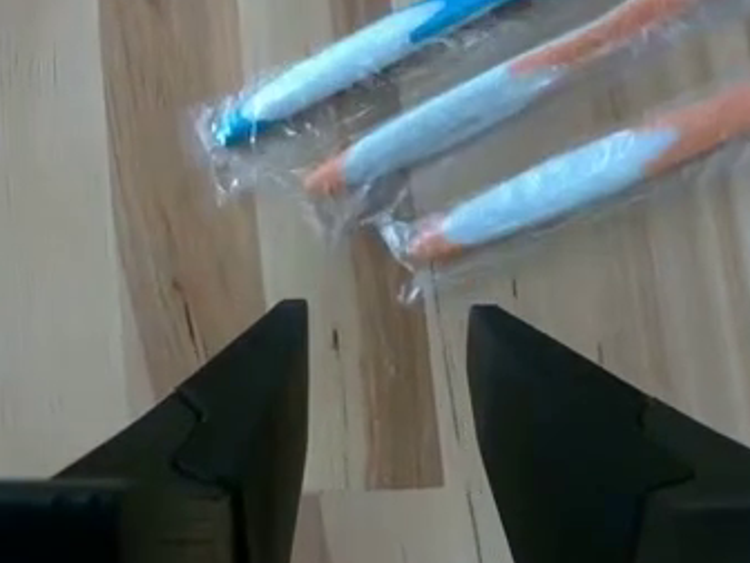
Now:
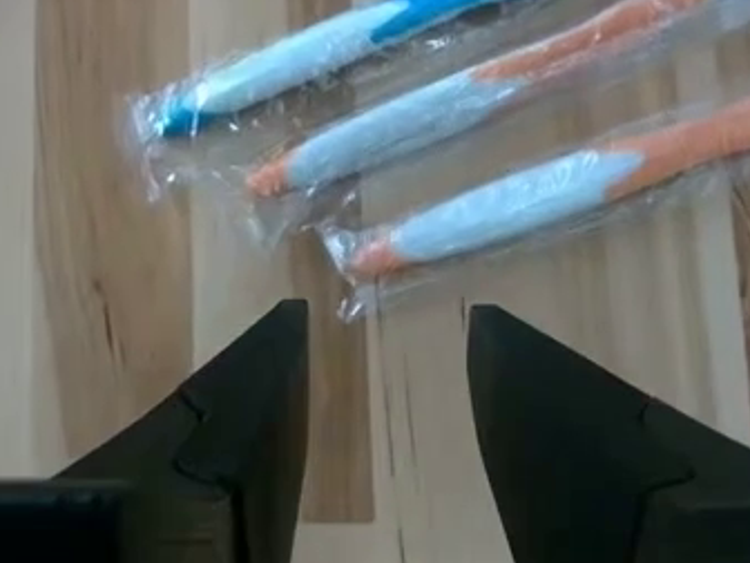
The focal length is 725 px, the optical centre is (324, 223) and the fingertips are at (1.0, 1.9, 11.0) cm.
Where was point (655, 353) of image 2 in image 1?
[700, 316]
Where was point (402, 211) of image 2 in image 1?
[452, 200]
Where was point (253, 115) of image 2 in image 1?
[306, 119]
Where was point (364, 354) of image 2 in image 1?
[425, 333]
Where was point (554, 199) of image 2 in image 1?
[594, 179]
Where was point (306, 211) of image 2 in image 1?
[363, 205]
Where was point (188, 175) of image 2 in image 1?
[251, 179]
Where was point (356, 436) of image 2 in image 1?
[422, 408]
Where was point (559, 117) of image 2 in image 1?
[596, 100]
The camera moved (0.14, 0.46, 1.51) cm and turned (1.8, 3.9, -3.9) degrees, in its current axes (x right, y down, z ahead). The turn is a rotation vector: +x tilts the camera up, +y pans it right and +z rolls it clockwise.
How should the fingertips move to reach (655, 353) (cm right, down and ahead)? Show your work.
In image 1: (700, 316)
Lens distortion: small
Corrected for the turn = (700, 316) rotated by (-1.8, -3.9, 3.9) degrees = (633, 359)
Shift in x = 633 - 655 = -22 px
Pixels from centre = 633 - 324 = 309 px
Depth = (focal length × move right - pixels from centre × move ahead) / shift = (725 × 0.14 - 309 × 1.51) / (-22) = (101.5 - 466.59) / (-22) = -365.09 / (-22) = 16.6 cm
Right of the camera = (x - centre x) × depth / focal length = (655 - 324) × 16.6 / 725 = 7.6 cm
Down from the camera = (y - centre y) × depth / focal length = (353 - 223) × 16.6 / 725 = 3.0 cm
From the fingertips = (right, down, depth) - fingertips = (7.6, 3.0, 16.6) - (1.0, 1.9, 11.0) = (6.6, 1.1, 5.6) cm
Between the fingers? no
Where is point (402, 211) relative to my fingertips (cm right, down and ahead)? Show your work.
In image 1: (452, 200)
Lens distortion: small
Corrected for the turn = (452, 200) rotated by (-1.8, -3.9, 3.9) degrees = (402, 230)
Shift in y = 230 - 211 = 19 px
Pixels from centre = 230 - 223 = 7 px
Depth = (focal length × move down - pixels from centre × move ahead) / shift = (725 × 0.46 - 7 × 1.51) / 19 = (333.5 - 10.57) / 19 = 322.93 / 19 = 17.0 cm
Right of the camera = (x - centre x) × depth / focal length = (402 - 324) × 17.0 / 725 = 1.8 cm
Down from the camera = (y - centre y) × depth / focal length = (211 - 223) × 17.0 / 725 = -0.3 cm
From the fingertips = (right, down, depth) - fingertips = (1.8, -0.3, 17.0) - (1.0, 1.9, 11.0) = (0.8, -2.2, 6.0) cm
Between the fingers? no
